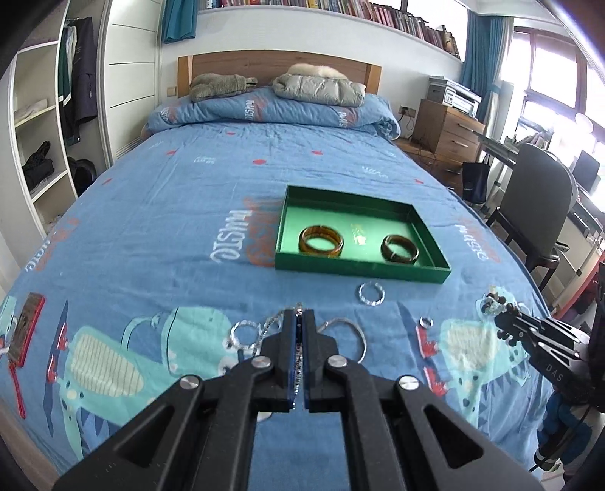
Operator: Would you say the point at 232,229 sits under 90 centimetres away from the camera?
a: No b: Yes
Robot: b
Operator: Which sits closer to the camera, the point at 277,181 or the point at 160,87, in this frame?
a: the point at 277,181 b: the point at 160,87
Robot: a
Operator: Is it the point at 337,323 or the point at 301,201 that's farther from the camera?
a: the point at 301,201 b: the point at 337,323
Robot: a
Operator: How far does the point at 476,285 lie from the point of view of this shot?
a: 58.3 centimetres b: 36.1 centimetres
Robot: b
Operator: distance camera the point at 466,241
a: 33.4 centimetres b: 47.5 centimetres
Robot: b
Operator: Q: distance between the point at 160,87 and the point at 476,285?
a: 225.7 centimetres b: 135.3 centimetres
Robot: a
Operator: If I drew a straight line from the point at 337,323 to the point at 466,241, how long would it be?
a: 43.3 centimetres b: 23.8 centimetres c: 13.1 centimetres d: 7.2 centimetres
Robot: a
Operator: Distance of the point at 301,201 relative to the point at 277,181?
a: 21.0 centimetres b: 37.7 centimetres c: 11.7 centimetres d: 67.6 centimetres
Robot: c
